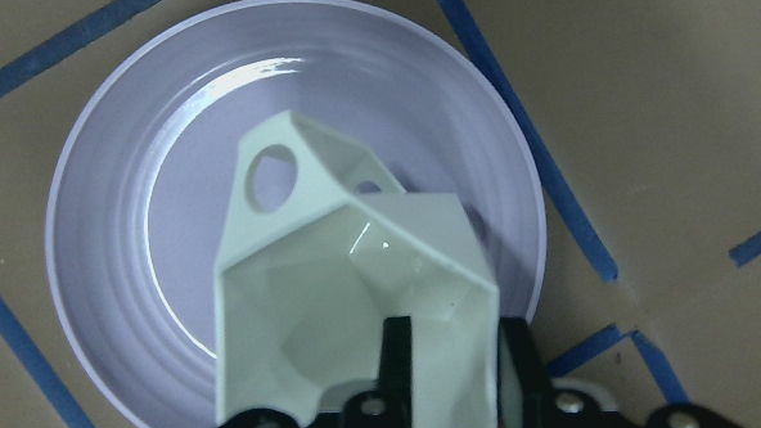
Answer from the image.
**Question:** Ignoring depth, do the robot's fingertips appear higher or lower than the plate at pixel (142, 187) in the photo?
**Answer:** lower

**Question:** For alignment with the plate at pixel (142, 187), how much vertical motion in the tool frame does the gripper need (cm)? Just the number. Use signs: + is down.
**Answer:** -2.6

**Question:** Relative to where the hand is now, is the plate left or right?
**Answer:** left

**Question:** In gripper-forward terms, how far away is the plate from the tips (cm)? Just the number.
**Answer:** 9.3

